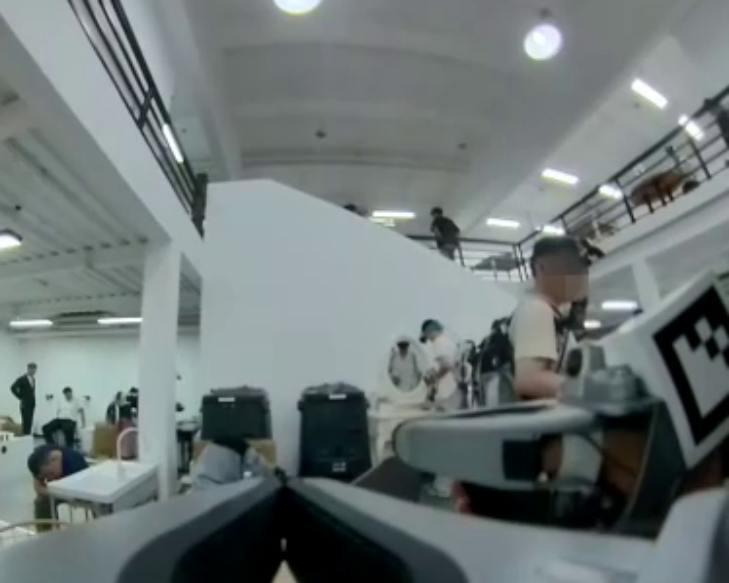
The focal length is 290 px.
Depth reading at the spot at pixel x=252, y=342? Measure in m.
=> approx. 2.86 m
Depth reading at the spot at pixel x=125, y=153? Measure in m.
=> approx. 1.32 m
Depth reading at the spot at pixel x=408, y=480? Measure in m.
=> approx. 1.14 m
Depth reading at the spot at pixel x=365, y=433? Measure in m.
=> approx. 2.20 m
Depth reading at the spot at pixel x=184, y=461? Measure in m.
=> approx. 2.77 m
